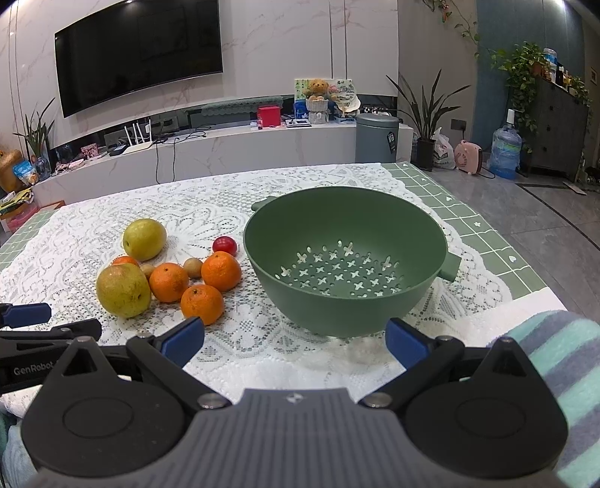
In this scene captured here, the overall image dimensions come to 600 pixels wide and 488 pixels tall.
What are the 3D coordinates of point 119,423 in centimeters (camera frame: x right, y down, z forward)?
(-3.7, 3.5, 4.2)

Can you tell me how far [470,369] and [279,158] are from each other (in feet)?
5.440

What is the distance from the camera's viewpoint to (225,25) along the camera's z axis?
128.3 cm

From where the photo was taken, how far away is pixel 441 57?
59.22 inches

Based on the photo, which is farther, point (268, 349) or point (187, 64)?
point (187, 64)

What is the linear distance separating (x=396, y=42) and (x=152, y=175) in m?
1.862

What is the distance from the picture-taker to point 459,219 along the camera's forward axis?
430 mm

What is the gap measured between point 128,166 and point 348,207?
1.646 metres

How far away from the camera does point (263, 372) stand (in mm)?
229

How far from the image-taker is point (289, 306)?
217 millimetres

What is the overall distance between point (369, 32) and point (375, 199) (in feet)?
5.975

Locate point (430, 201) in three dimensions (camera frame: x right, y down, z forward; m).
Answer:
(0.257, -0.098, 0.488)

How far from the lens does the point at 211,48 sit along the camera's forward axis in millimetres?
1300

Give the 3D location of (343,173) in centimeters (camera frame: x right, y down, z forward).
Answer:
(10.6, -17.7, 60.2)

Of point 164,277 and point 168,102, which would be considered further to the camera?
point 168,102

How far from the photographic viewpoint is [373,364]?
0.752 ft

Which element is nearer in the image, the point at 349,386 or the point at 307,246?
the point at 349,386

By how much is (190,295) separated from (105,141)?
79.53 inches

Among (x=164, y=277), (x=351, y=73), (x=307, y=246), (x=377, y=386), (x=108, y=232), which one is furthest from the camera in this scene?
(x=351, y=73)

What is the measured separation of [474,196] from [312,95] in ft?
3.949

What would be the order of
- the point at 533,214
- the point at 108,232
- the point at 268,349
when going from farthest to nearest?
the point at 533,214 > the point at 108,232 > the point at 268,349

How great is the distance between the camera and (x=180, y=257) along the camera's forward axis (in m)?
0.371

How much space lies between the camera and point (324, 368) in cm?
23.0
